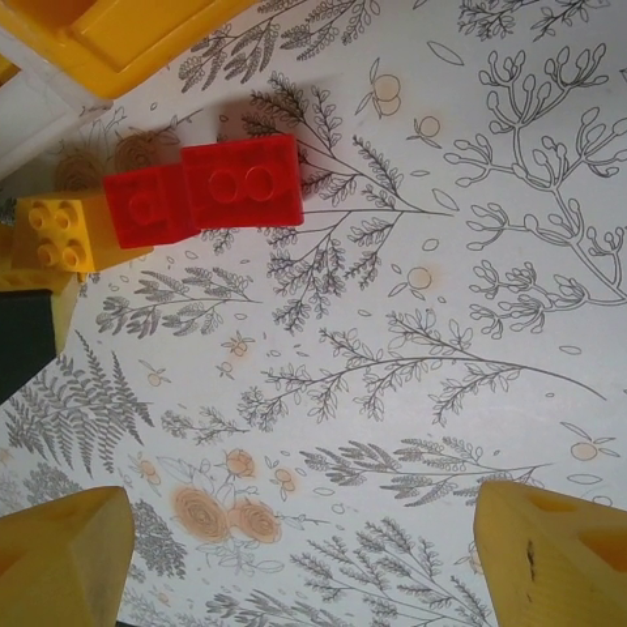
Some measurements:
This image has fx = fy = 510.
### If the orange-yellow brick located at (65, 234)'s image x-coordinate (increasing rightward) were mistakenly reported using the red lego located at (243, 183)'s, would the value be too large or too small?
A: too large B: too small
A

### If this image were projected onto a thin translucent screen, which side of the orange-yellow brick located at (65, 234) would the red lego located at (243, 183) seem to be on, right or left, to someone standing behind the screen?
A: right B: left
B

